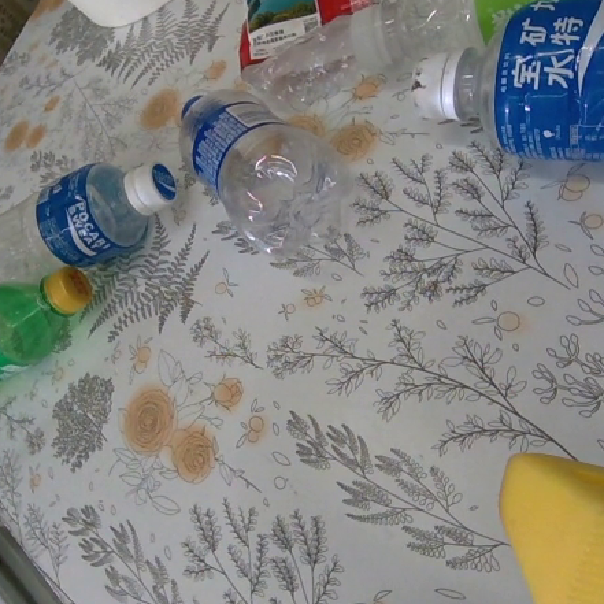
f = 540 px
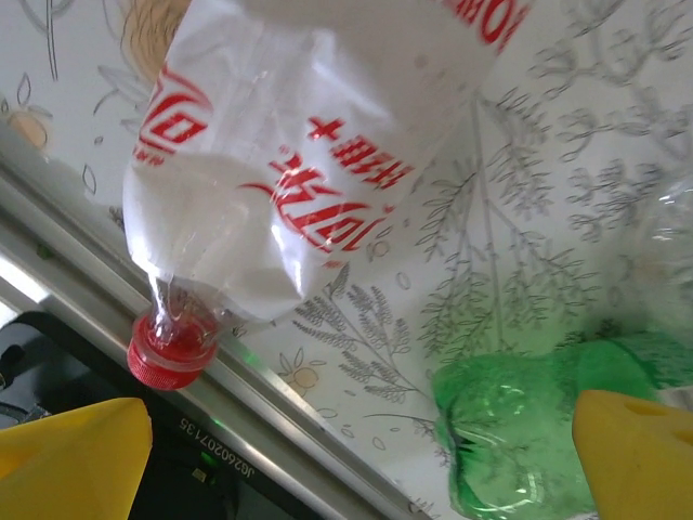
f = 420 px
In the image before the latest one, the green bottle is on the left.
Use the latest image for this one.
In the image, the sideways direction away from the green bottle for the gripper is left.
